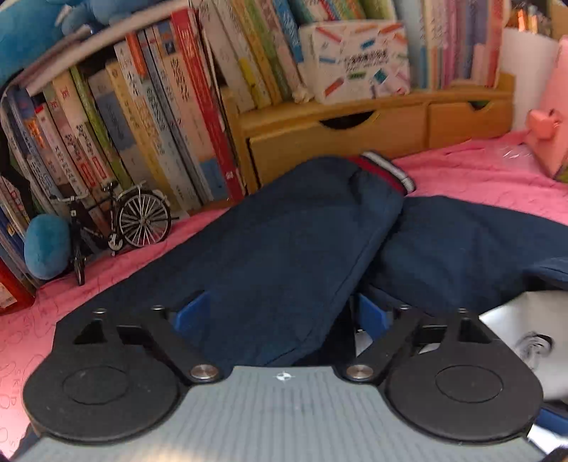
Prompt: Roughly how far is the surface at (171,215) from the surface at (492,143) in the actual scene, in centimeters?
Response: roughly 48.5 cm

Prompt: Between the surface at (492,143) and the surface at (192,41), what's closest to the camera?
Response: the surface at (192,41)

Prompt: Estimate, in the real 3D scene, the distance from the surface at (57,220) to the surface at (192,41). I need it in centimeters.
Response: roughly 24.0 cm

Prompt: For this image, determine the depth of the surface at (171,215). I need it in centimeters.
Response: roughly 29.7 cm

